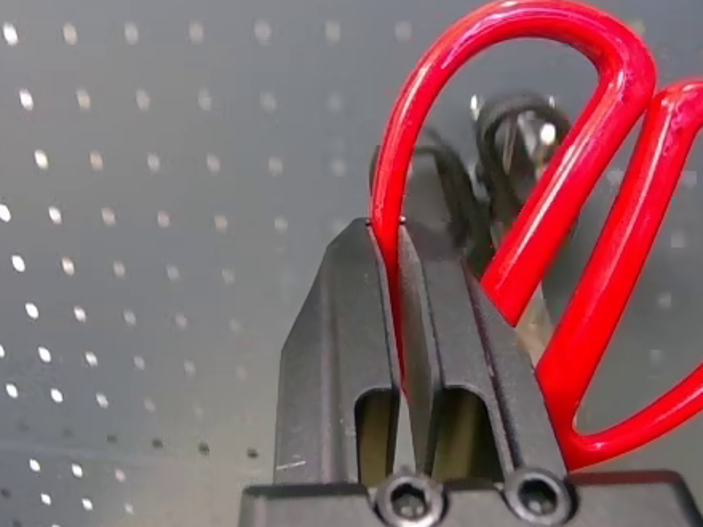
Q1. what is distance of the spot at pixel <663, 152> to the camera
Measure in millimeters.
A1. 108 mm

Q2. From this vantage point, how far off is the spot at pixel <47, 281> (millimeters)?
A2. 294 mm

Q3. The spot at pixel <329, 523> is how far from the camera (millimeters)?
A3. 65 mm

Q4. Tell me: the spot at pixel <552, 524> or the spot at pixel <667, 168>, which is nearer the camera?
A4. the spot at pixel <552, 524>

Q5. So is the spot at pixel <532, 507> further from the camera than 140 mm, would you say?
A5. no

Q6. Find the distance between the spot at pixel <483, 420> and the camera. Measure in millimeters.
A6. 85 mm

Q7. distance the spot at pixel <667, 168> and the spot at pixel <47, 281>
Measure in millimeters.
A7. 272 mm

